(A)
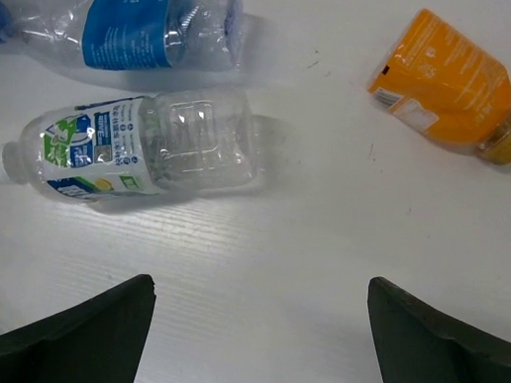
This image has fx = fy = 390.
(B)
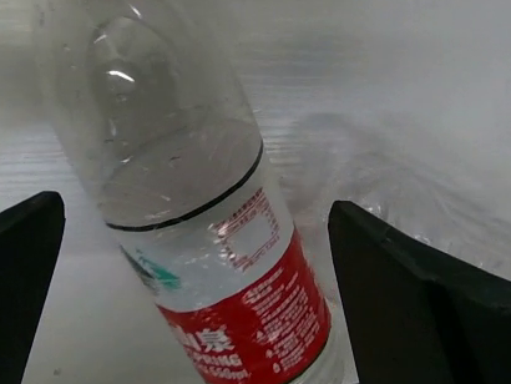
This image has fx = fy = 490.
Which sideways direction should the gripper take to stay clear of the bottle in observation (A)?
right
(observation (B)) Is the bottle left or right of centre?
left
